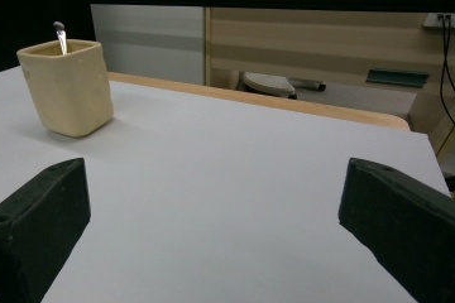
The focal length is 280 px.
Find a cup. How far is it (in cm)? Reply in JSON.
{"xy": [67, 82], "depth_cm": 31.8}
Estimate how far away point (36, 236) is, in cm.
6.4
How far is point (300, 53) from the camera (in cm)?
131.7
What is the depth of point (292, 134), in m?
0.358
